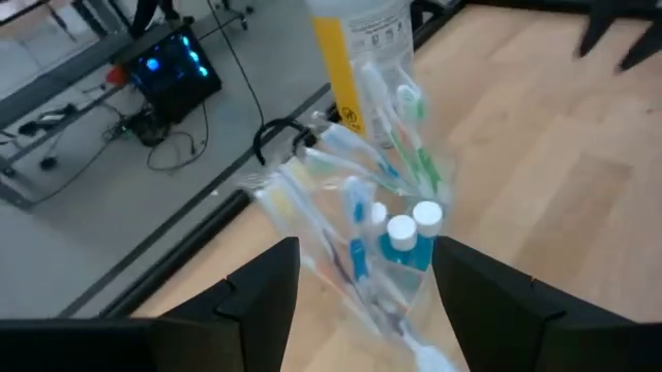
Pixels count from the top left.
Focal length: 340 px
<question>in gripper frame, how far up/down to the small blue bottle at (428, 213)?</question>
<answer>2.0 in down.</answer>
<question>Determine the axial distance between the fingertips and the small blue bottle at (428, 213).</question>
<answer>5.6 in.</answer>
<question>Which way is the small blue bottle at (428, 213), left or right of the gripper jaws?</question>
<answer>Right.</answer>
